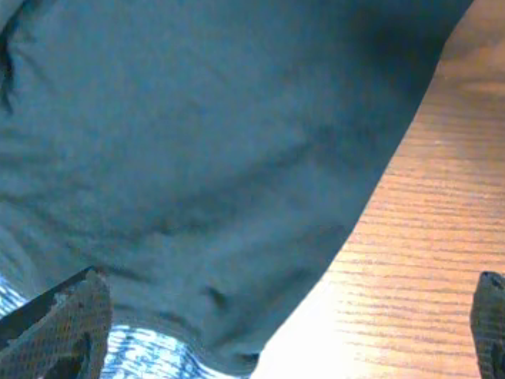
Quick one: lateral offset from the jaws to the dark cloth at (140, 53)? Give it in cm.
8.5 centimetres left
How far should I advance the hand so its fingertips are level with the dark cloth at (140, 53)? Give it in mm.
178 millimetres
